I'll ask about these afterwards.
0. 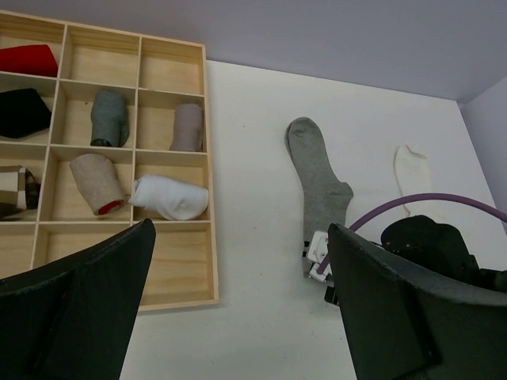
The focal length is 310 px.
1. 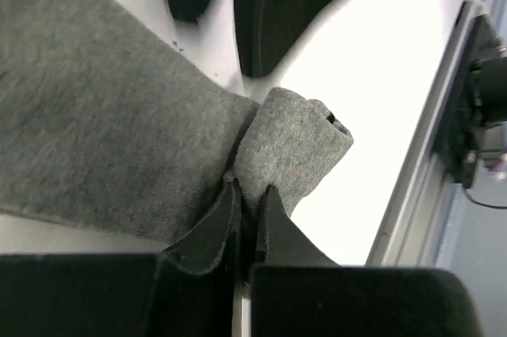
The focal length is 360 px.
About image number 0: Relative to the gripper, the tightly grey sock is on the left.
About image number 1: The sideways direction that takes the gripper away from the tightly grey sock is right.
